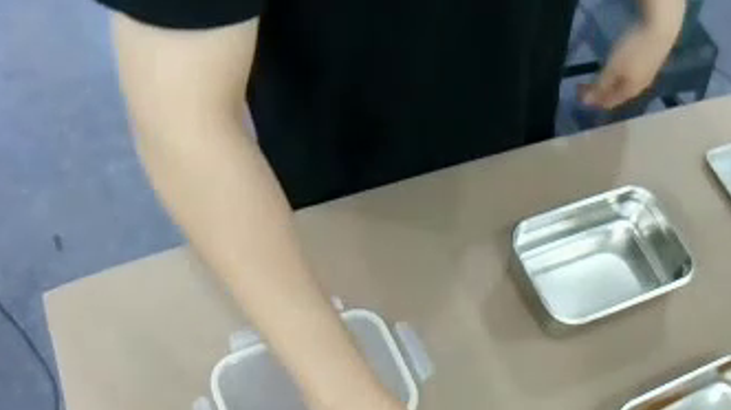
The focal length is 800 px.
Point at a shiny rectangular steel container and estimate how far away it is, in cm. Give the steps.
Position in the image: (593, 256)
Edge pixels: (580, 202), (623, 309)
Size in the image = √((623 - 580)² + (309 - 202)²) = 115 px
True size ≈ 12.5 cm
Distance = focal length × true size / size in the image = 800 × 12.5 / 115 = 87.0 cm
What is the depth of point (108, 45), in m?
2.136
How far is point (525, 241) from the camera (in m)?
0.845
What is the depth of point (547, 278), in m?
0.858
